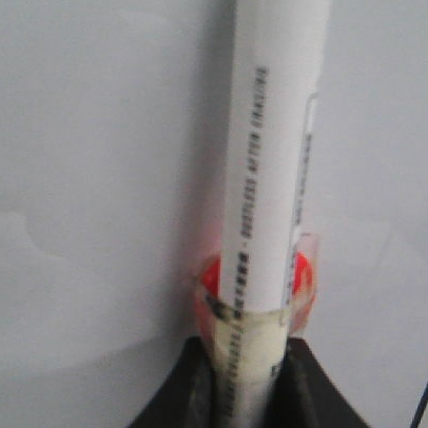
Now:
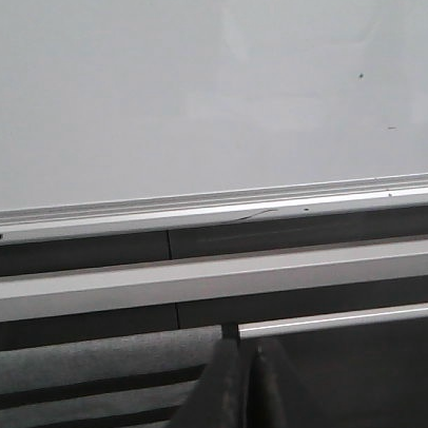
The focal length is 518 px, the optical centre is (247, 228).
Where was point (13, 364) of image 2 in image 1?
out of view
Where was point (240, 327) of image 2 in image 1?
out of view
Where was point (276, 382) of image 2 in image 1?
on the gripper
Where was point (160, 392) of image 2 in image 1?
out of view
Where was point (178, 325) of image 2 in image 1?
out of view
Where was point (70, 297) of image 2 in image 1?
out of view
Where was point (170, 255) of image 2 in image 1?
out of view
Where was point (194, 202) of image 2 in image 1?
out of view
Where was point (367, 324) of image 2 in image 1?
out of view
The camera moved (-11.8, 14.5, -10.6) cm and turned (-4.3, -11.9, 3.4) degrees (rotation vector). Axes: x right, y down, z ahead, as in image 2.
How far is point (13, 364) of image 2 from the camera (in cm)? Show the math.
Same point in image 1: out of view, so can't triangulate
Depth by eye: about 33.0 cm
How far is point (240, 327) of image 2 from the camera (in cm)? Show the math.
Same point in image 1: out of view, so can't triangulate
Depth by eye: about 34.8 cm
